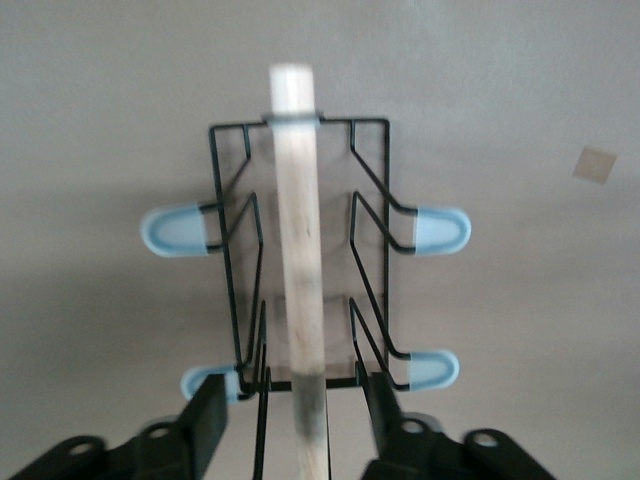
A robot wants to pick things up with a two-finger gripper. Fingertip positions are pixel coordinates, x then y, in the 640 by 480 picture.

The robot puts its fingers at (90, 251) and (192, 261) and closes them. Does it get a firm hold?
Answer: No

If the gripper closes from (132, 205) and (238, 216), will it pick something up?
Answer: Yes

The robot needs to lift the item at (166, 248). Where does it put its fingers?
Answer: [[161, 197], [216, 260]]

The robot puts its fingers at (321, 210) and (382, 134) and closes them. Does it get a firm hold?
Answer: No

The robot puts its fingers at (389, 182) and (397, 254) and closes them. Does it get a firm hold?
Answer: No

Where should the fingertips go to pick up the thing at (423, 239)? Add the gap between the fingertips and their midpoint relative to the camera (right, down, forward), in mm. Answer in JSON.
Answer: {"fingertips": [[373, 250], [414, 187]], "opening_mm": 60, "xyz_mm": [56, -20, 309]}

